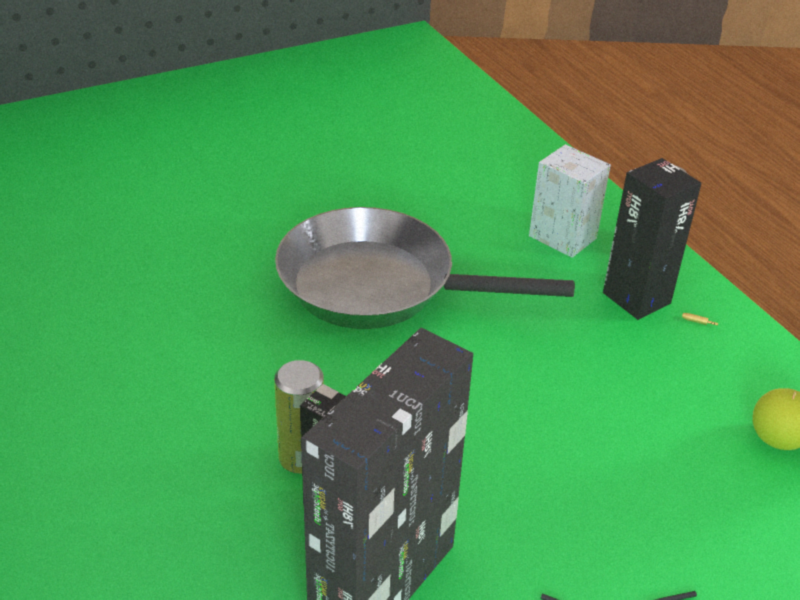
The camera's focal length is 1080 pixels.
Input: If I'm looking through this camera, how far away is the box at x=387, y=475?
A) 0.9 m
B) 1.8 m
Output: A
Input: Give the depth of the pan at x=380, y=268 relative to the camera.
A) 1.5 m
B) 7.0 m
C) 3.3 m
Output: A
Input: Which one is less deep in the scene, point x=746, y=330 or point x=532, y=131?
A) point x=532, y=131
B) point x=746, y=330
Output: B
Input: For this image, determine the depth of point x=169, y=19.
A) 1.9 m
B) 3.5 m
Output: A
